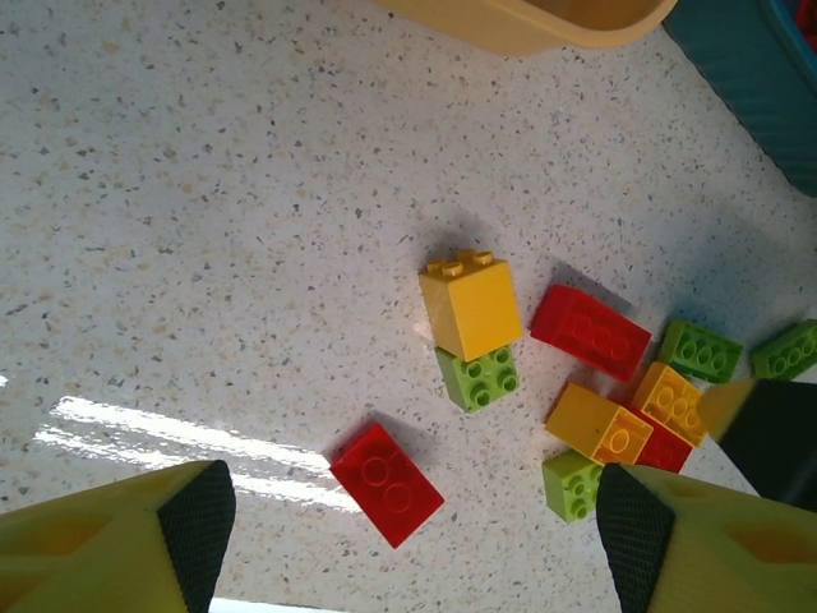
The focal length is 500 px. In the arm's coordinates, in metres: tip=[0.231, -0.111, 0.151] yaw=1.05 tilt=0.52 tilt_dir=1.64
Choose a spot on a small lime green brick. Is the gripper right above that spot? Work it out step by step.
Small lime green brick: at (571, 475)
Where the gripper would land: (281, 328)
Offset right in the image: about 0.153 m
Offset up in the image: about -0.096 m
Image right, in the arm's axes = (cos(yaw), sin(yaw)) = (cos(1.05), sin(1.05)) = (0.498, 0.867)
Image up, in the arm's axes = (-sin(yaw), cos(yaw)) = (-0.867, 0.498)
Move = offset right * image right + offset up * image up = 0.153 * (0.498, 0.867) + (-0.096) * (-0.867, 0.498) = (0.159, 0.085) m
New position = tip + move = (0.231, -0.111) + (0.159, 0.085) = (0.390, -0.026) m
Length of the move = sqrt(0.159^2 + 0.085^2) = 0.180 m
Lined up (within 0.02 m)? 0.180 >= 0.02, so no
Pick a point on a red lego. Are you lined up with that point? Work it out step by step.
Red lego: at (378, 475)
Where the gripper would land: (281, 328)
Offset right in the image: about 0.039 m
Offset up in the image: about -0.071 m
Image right, in the arm's axes = (cos(yaw), sin(yaw)) = (cos(1.05), sin(1.05)) = (0.498, 0.867)
Image up, in the arm's axes = (-sin(yaw), cos(yaw)) = (-0.867, 0.498)
Move = offset right * image right + offset up * image up = 0.039 * (0.498, 0.867) + (-0.071) * (-0.867, 0.498) = (0.081, -0.002) m
New position = tip + move = (0.231, -0.111) + (0.081, -0.002) = (0.312, -0.113) m
Length of the move = sqrt(0.081^2 + (-0.002)^2) = 0.081 m
Lined up (within 0.02 m)? 0.081 >= 0.02, so no
